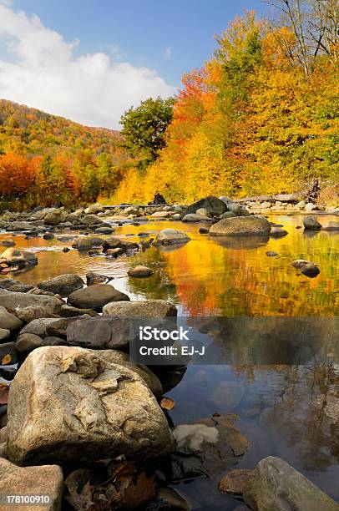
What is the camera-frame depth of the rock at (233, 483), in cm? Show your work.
Opposite edges: (245, 469), (233, 496)
Physical size across the view ≈ 17.1 cm
Apparent size = √((245 − 233)² + (496 − 469)²) = 30 px
Focal length ≈ 400 px
Distance = focal length × physical size / apparent size = 400 × 17.1 / 30 = 228.0 cm
